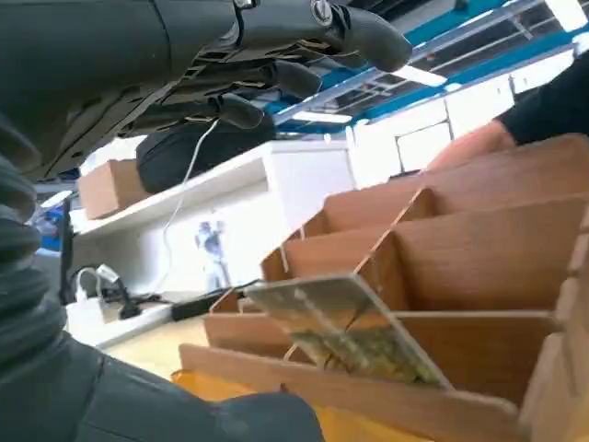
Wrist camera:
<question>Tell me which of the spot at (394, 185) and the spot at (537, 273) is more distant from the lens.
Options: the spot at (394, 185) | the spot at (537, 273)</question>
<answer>the spot at (394, 185)</answer>
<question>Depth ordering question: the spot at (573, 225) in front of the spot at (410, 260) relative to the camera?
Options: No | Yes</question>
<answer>Yes</answer>
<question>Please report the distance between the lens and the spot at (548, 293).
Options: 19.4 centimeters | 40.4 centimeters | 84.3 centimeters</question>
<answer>19.4 centimeters</answer>
